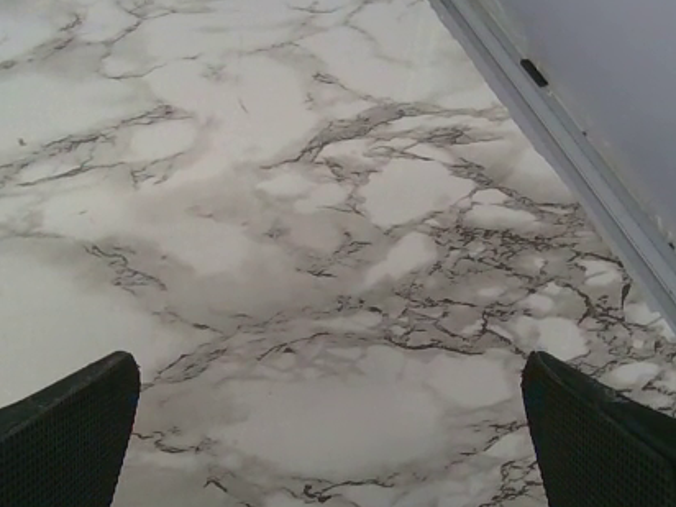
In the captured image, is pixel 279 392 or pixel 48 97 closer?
pixel 279 392

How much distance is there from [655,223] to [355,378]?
0.19 meters

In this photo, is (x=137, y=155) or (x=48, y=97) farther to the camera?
(x=48, y=97)

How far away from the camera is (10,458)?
0.09m

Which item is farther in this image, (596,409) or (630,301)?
(630,301)

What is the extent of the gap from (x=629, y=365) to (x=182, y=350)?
0.18 metres

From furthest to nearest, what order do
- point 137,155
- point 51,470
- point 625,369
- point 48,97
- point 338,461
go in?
point 48,97 > point 137,155 > point 625,369 > point 338,461 > point 51,470

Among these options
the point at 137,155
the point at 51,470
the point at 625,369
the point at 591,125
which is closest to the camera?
the point at 51,470

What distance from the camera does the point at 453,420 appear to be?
9.28 inches

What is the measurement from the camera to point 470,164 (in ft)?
1.08

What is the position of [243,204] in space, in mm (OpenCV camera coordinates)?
(-43, -22, 299)

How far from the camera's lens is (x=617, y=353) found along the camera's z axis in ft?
0.85

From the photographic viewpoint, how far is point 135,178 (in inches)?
12.02

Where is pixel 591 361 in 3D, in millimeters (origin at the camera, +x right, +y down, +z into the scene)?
(102, 44, 257)

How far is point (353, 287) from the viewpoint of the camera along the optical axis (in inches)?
10.74

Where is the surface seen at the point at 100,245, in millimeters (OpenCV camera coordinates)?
(-102, -3, 278)

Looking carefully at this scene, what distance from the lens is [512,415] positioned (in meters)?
0.24

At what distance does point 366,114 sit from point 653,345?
18.2 centimetres

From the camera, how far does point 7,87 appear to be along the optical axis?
0.34 m

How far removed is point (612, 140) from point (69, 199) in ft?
0.99

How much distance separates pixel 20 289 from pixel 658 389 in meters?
0.26

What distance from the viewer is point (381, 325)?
0.26 metres

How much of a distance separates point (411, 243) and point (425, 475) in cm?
10.8
